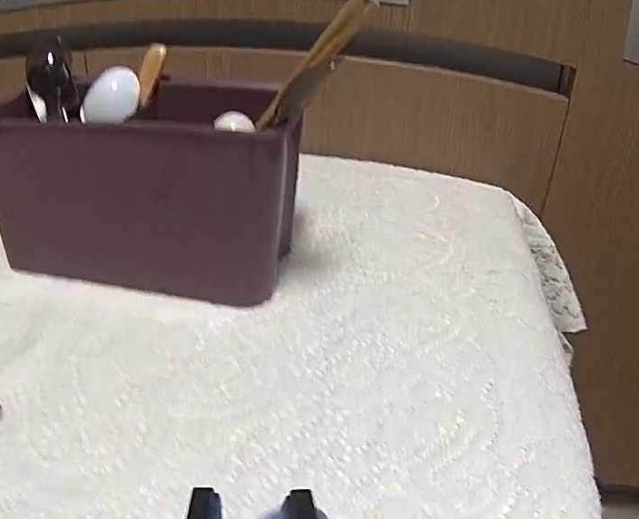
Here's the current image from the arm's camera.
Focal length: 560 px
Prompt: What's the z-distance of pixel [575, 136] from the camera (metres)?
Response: 0.470 metres

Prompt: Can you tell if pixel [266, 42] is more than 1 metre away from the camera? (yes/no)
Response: No

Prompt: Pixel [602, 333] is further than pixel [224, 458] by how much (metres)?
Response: 0.354 metres

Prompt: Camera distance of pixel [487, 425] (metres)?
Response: 0.251 metres

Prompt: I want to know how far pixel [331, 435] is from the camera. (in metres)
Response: 0.238 metres

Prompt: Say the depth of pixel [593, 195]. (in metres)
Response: 0.496 metres

